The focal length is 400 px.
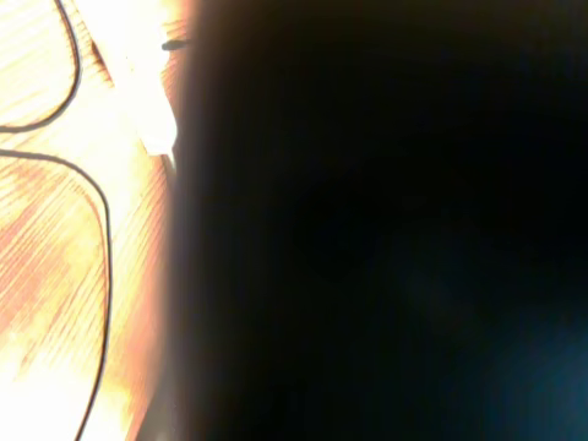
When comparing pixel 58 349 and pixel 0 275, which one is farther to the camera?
pixel 58 349

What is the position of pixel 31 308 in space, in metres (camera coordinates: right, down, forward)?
(-0.215, 0.072, 0.317)

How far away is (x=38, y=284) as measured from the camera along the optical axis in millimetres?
325

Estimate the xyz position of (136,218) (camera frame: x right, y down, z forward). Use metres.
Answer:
(-0.186, -0.002, 0.465)

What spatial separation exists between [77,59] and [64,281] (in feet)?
0.694

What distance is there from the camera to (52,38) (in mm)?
347

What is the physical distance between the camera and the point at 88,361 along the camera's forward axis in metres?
0.379

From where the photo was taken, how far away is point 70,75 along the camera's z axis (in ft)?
1.204

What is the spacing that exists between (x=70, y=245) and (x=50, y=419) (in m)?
0.150

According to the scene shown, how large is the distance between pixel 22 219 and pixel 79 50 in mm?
175

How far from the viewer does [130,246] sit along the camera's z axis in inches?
17.81

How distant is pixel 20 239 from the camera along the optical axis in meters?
0.309

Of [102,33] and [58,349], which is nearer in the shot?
[58,349]

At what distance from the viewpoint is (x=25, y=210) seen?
0.314 meters

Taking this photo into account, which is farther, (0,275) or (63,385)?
(63,385)

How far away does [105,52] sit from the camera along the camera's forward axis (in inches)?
15.91
